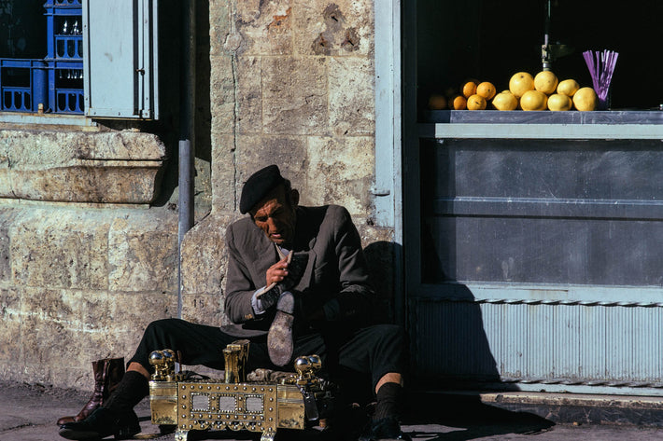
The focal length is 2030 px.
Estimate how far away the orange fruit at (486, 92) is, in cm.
1036.0
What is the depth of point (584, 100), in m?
10.09
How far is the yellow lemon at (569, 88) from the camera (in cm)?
1022.9
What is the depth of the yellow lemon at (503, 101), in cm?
1025.2
